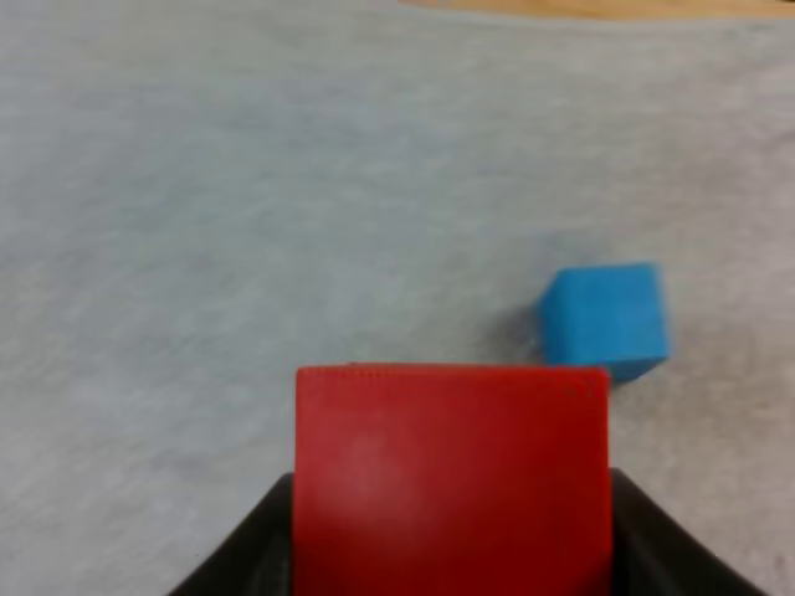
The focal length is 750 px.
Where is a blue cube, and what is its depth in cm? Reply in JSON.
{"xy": [605, 320], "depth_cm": 29.0}
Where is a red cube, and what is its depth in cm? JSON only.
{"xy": [454, 477], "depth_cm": 9.2}
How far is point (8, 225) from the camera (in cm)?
33.0
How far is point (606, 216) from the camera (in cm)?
34.6
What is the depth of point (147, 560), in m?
0.292
